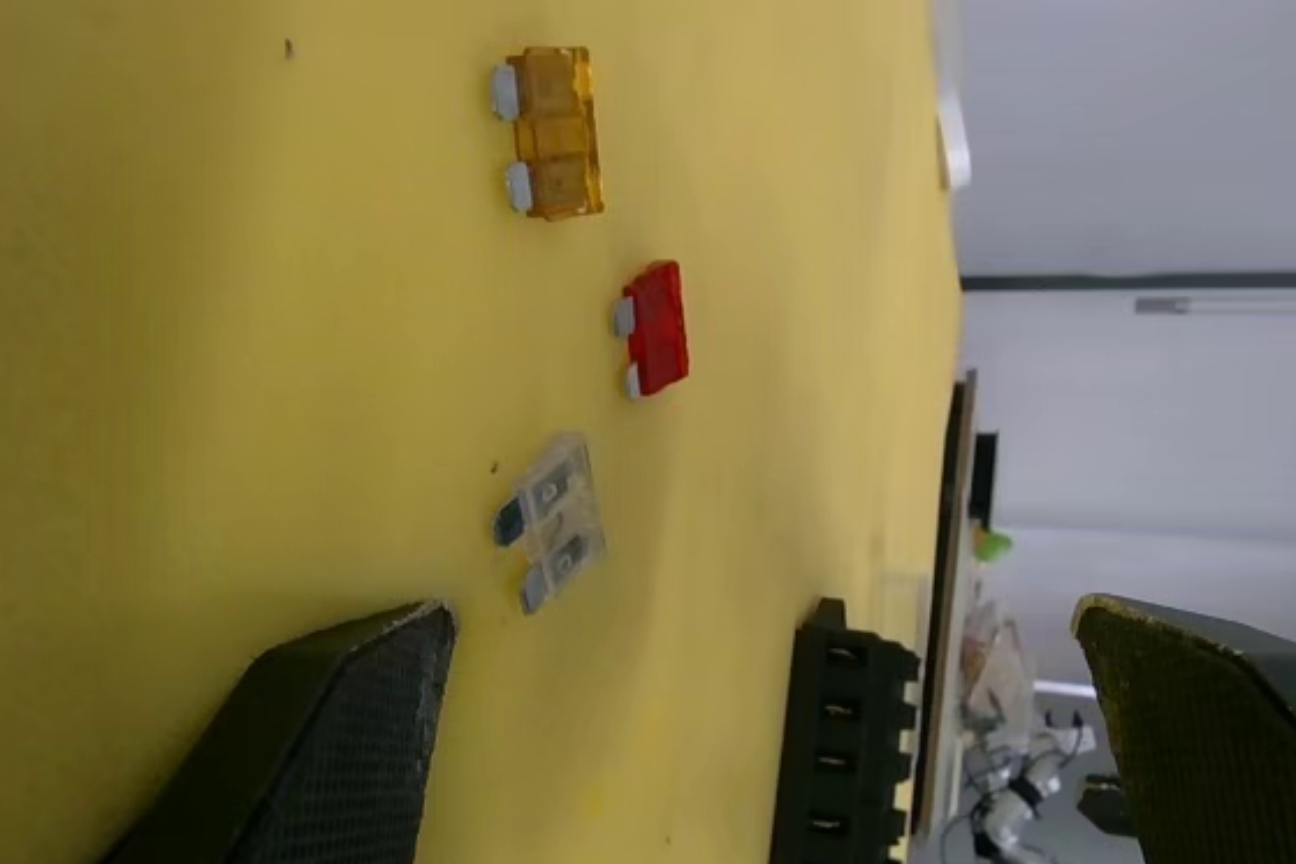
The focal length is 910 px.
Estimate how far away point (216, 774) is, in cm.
6.1
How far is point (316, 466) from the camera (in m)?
0.081
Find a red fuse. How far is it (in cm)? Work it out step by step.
Pixel: (652, 306)
Edges: (644, 273), (656, 390)
Span in the image = √((656 - 644)² + (390 - 273)²) = 118 px
Physical span ≈ 1.8 cm
Distance from the camera = focal length × physical span / span in the image = 910 × 1.8 / 118 = 13.9 cm
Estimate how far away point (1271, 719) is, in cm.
6.5
